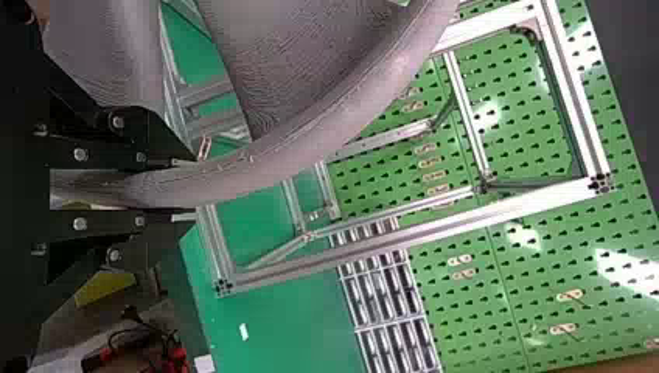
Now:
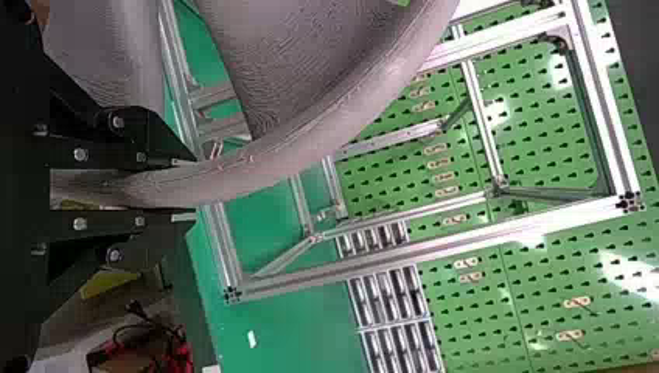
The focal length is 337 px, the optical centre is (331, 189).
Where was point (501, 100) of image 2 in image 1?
[488, 99]
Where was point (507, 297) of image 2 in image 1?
[501, 293]
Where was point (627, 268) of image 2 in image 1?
[616, 260]
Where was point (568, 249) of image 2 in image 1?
[558, 243]
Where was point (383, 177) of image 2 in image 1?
[375, 178]
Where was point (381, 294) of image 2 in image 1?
[376, 293]
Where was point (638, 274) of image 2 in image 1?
[627, 266]
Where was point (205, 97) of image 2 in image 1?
[192, 95]
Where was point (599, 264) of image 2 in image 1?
[589, 258]
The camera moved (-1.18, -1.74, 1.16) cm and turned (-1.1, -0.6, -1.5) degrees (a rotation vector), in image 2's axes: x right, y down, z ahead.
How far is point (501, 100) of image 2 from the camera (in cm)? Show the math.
In image 1: (488, 99)
Lens distortion: small
Corrected for the turn = (488, 99) rotated by (1.1, 0.6, 1.5) degrees = (496, 96)
Parallax in x = 496 − 501 = -5 px, too small to triangulate
Estimated depth ≈ 110.2 cm
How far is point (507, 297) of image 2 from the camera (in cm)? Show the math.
In image 1: (501, 293)
Lens distortion: small
Corrected for the turn = (501, 293) rotated by (1.1, 0.6, 1.5) degrees = (502, 291)
Parallax in y = 291 − 297 = -6 px, too small to triangulate
Estimated depth ≈ 110.6 cm
